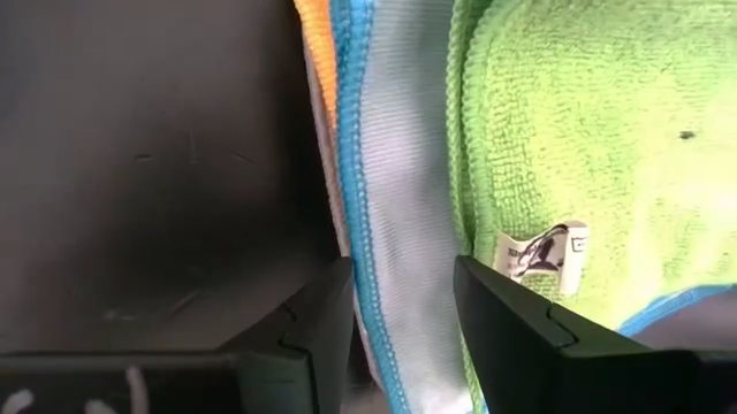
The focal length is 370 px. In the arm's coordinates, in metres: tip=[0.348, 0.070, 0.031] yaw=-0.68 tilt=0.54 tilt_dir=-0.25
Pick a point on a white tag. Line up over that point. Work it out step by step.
White tag: pixel (546, 254)
Going straight down, the gripper lands at: (393, 269)
Offset right in the picture: about 0.047 m
Offset up in the picture: about 0.003 m
Picture right, in the arm's axes = (cos(yaw), sin(yaw)) = (cos(-0.68), sin(-0.68)) = (0.778, -0.629)
Picture up, in the arm's axes = (-sin(yaw), cos(yaw)) = (0.629, 0.778)
Move = offset right * picture right + offset up * picture up = 0.047 * (0.778, -0.629) + 0.003 * (0.629, 0.778) = (0.038, -0.027) m
Target = tip + move = (0.348, 0.070) + (0.038, -0.027) = (0.386, 0.043) m
Distance to move = sqrt(0.038^2 + (-0.027)^2) = 0.047 m
Lined up before the move (within 0.02 m)? 0.047 >= 0.02, so no
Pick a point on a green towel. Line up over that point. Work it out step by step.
Green towel: pixel (592, 81)
Going straight down, the gripper lands at: (393, 269)
Offset right in the picture: about 0.070 m
Offset up in the picture: about 0.061 m
Picture right, in the arm's axes = (cos(yaw), sin(yaw)) = (cos(-0.68), sin(-0.68)) = (0.778, -0.629)
Picture up, in the arm's axes = (-sin(yaw), cos(yaw)) = (0.629, 0.778)
Move = offset right * picture right + offset up * picture up = 0.070 * (0.778, -0.629) + 0.061 * (0.629, 0.778) = (0.093, 0.003) m
Target = tip + move = (0.348, 0.070) + (0.093, 0.003) = (0.441, 0.073) m
Distance to move = sqrt(0.093^2 + 0.003^2) = 0.093 m
Lined up before the move (within 0.02 m)? 0.093 >= 0.02, so no
